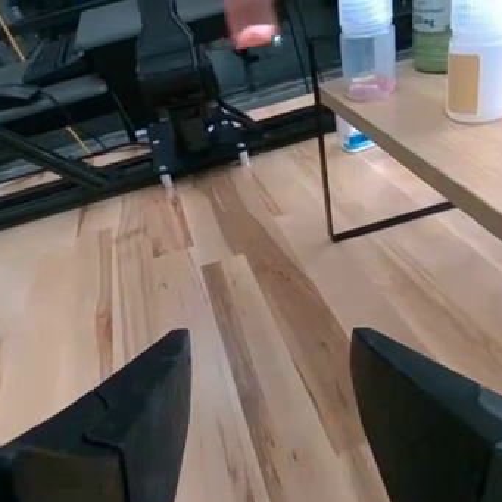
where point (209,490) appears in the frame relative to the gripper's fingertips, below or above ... below
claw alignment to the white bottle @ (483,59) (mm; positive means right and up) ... (+114, +70)
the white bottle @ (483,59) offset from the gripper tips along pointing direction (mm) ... 163
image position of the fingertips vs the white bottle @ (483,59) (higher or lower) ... lower
